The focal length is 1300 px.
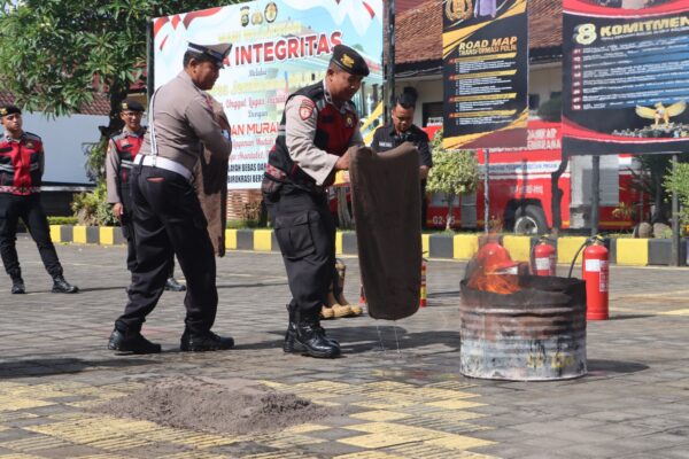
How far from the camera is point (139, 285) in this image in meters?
7.86

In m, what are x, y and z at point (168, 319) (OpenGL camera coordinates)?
(-1.35, -0.69, -9.93)

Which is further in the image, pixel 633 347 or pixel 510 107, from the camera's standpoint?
pixel 510 107

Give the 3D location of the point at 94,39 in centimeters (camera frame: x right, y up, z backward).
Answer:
(-488, 371, -2534)

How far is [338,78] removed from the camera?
24.3ft

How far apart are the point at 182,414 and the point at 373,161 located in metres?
2.17

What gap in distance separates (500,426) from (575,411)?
0.48m

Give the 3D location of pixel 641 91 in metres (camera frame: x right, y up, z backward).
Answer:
(3.66, 1.71, -16.00)

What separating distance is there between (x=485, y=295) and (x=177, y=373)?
172 centimetres

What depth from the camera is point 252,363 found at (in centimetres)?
736

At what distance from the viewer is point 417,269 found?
748 centimetres

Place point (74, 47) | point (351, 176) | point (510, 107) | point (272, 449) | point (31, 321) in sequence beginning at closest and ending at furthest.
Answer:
point (272, 449)
point (351, 176)
point (31, 321)
point (510, 107)
point (74, 47)

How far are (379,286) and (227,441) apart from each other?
2.40 metres

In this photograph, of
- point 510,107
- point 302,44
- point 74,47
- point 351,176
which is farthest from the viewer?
point 74,47

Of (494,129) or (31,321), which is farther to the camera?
(494,129)

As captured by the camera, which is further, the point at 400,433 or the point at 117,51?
the point at 117,51

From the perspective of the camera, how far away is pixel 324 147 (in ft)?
24.9

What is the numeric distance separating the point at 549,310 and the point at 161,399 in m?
1.99

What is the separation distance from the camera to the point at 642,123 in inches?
631

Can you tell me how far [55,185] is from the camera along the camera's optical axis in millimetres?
37125

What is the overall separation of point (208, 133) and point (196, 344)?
4.22ft

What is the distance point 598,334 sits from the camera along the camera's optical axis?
28.7 ft

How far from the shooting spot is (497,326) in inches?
257
